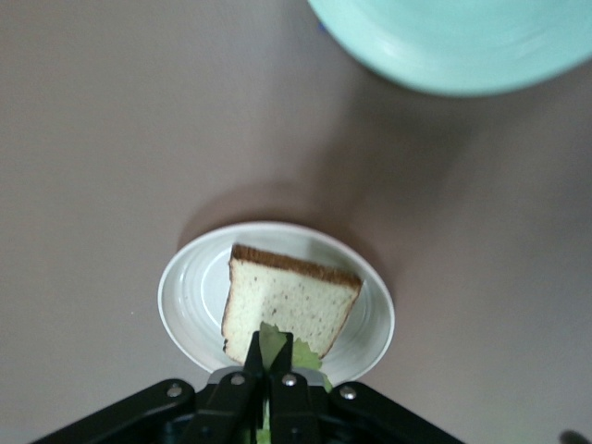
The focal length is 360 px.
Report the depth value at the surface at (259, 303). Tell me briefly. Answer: The camera is 0.298 m from the surface at (259, 303).
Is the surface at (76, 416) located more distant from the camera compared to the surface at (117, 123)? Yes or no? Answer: yes
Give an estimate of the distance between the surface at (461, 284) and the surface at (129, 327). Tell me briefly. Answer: Straight line: 0.320 m.
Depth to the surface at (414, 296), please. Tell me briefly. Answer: Close to 0.304 m.
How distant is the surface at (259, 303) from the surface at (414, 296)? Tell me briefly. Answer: Roughly 0.132 m.
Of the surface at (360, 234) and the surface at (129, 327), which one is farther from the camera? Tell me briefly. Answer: The surface at (129, 327).
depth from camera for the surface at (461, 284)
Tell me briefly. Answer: I'd say 0.292 m.
